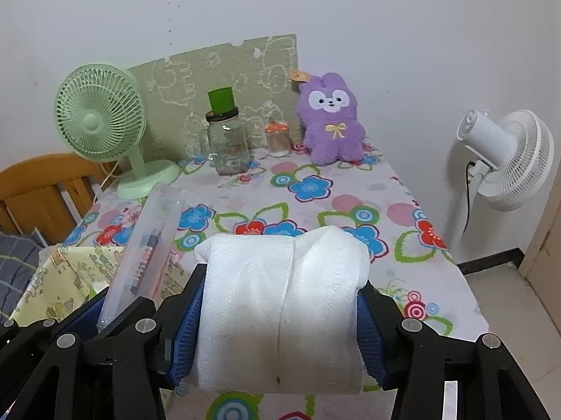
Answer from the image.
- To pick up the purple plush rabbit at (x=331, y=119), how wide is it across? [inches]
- About 4.8 in.
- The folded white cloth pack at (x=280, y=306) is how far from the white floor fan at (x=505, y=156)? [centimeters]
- About 73.0 cm.
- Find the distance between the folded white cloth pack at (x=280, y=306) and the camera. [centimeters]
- About 9.4 cm.
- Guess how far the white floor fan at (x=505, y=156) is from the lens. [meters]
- About 0.532 m.
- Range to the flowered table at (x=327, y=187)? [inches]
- About 20.5 in.
